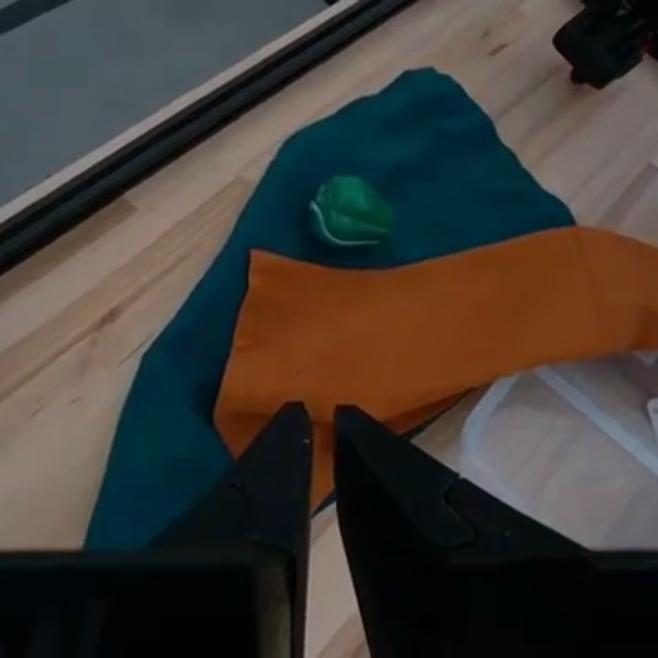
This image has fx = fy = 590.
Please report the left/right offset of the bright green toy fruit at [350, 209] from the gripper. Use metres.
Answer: 0.043 m to the right
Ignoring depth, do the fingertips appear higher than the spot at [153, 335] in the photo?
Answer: no
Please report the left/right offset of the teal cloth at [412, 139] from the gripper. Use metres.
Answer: 0.103 m to the right
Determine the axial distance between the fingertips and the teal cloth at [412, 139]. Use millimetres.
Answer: about 395 mm
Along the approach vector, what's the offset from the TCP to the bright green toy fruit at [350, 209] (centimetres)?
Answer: about 29.8 cm
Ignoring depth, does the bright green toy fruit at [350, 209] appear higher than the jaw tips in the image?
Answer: yes
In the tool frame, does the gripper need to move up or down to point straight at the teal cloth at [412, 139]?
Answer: up
